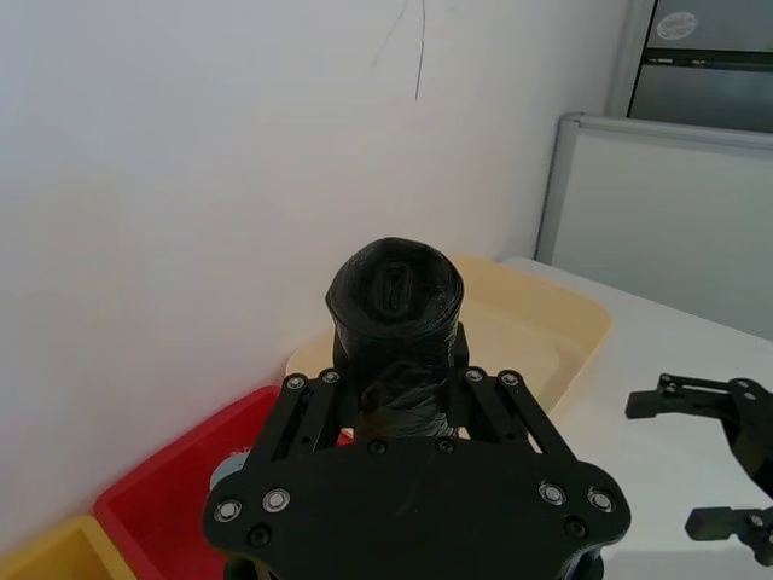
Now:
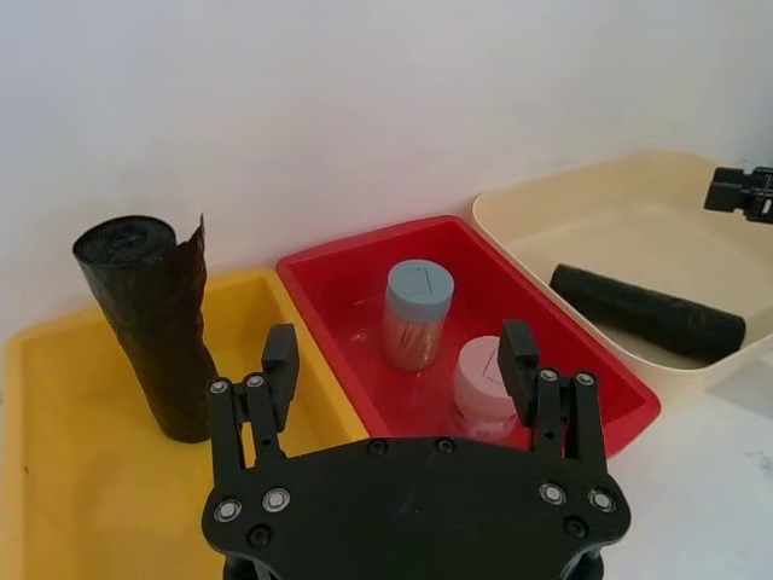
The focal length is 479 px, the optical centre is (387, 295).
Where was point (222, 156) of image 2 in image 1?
out of view
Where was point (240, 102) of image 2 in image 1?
[5, 379]
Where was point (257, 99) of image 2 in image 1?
[25, 370]
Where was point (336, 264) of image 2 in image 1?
[161, 477]
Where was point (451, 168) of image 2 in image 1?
[254, 346]
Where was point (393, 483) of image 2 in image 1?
on the gripper
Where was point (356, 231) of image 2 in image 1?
[177, 434]
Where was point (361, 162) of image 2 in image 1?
[160, 377]
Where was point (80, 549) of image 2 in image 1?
out of view
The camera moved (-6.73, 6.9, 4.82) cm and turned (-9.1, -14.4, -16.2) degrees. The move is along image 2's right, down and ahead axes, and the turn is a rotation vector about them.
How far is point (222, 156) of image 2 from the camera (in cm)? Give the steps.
In image 1: out of view, so can't triangulate
Depth by eye ≈ 32.7 cm
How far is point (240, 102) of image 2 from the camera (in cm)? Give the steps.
In image 1: (5, 379)
Lens distortion: small
Without the rotation = (5, 379) rotated by (9.1, 14.4, 16.2) degrees = (174, 218)
Shift in y = 218 - 102 = 116 px
Pixels from centre = 218 - 295 = -77 px
Depth = (focal length × move down - pixels from centre × move ahead) / shift = (479 × 6.9 - (-77) × 4.82) / 116 = (3305.1 - (-371.14)) / 116 = 3676.24 / 116 = 31.7 cm
